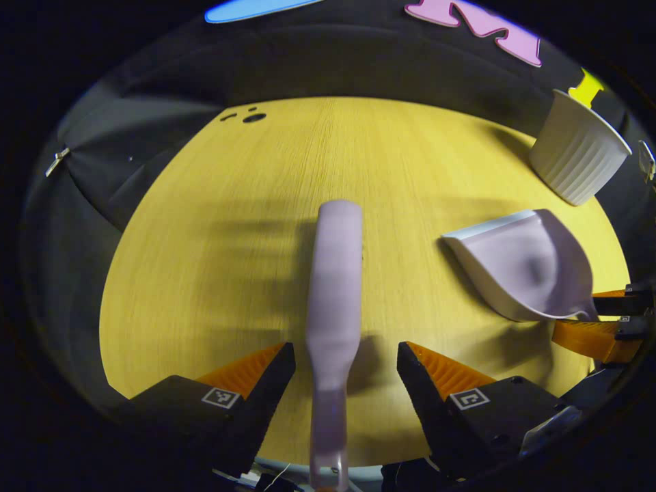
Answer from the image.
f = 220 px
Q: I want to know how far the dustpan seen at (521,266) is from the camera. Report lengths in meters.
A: 0.183 m.
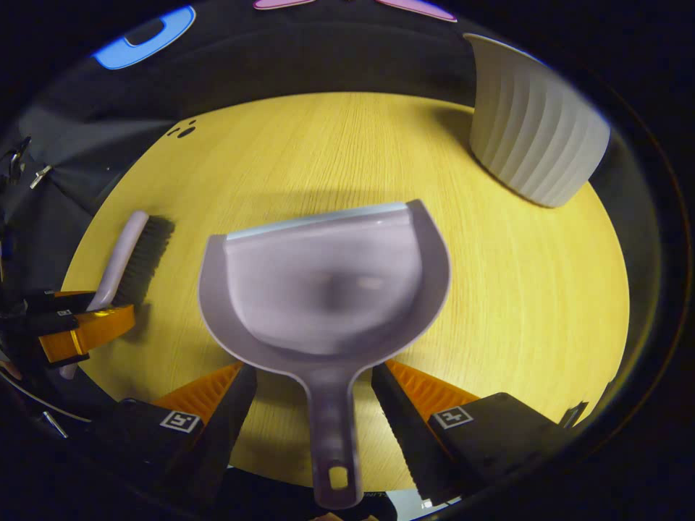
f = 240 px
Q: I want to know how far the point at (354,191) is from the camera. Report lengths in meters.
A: 0.227 m.
